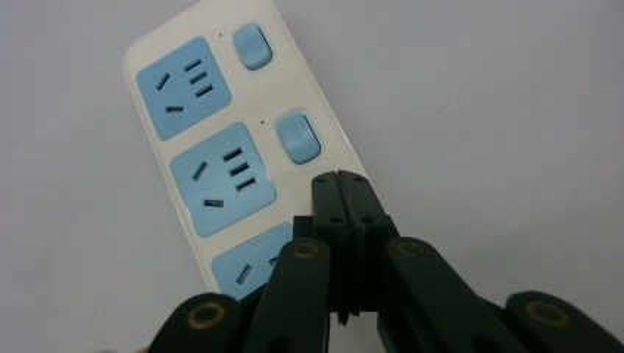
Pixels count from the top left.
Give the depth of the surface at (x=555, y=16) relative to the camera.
133 mm
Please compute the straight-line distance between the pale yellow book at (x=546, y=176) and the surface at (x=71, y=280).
This photo doesn't show any pale yellow book.
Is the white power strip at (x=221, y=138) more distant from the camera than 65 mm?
yes
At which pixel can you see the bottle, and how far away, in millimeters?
There isn't a bottle in this view.
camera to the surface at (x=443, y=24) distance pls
141 mm
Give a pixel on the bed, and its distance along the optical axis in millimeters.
I can't tell, because I don't see any bed.
